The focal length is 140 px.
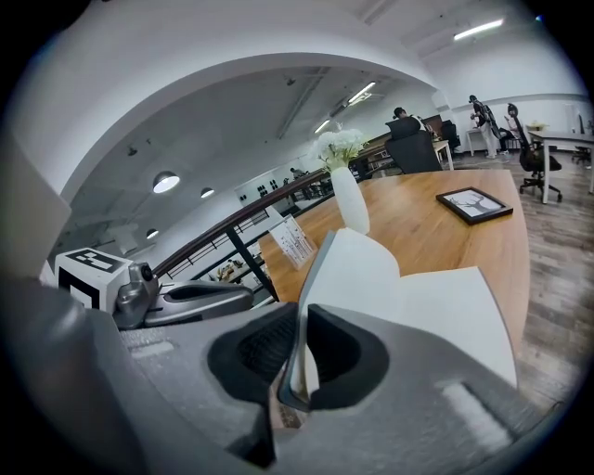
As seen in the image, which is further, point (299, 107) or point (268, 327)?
point (299, 107)

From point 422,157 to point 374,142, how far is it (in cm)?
504.8

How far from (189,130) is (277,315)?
13.568ft

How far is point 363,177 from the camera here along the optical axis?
1.236m

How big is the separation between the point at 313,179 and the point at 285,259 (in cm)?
79.3

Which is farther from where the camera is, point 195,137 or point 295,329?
point 195,137

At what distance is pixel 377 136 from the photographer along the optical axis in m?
4.316

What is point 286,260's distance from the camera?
18.95 inches

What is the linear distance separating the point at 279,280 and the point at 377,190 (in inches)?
27.73

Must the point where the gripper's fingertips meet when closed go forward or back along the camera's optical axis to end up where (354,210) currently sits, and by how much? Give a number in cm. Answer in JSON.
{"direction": "forward", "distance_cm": 26.3}

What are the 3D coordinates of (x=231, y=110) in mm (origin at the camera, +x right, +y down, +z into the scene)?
(-1666, -2976, 2522)

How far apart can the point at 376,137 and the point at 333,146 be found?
6023 millimetres

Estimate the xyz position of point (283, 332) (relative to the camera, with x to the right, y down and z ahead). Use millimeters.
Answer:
(-12, 71, 88)

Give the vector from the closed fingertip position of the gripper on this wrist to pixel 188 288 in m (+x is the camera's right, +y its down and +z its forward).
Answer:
(-0.124, 0.012, 0.026)

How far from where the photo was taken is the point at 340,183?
13.83 inches

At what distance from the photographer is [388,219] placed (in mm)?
407

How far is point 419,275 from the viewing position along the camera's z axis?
19.6 centimetres

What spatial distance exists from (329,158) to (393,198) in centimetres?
37.0

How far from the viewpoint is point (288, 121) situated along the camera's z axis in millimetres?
4235

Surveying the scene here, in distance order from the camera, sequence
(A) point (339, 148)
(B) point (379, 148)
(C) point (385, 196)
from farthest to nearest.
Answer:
1. (B) point (379, 148)
2. (C) point (385, 196)
3. (A) point (339, 148)

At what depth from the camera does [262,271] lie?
1.078m

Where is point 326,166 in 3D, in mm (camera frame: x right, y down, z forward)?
(71, -188, 364)

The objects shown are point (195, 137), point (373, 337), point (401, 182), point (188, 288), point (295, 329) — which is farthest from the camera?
point (195, 137)

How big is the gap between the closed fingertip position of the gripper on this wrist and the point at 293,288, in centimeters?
24.4

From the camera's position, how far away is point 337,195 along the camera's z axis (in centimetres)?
37.6

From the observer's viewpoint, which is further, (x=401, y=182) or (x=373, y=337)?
(x=401, y=182)

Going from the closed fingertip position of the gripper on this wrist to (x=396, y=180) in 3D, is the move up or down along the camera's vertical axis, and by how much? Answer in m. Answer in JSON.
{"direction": "up", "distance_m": 0.379}
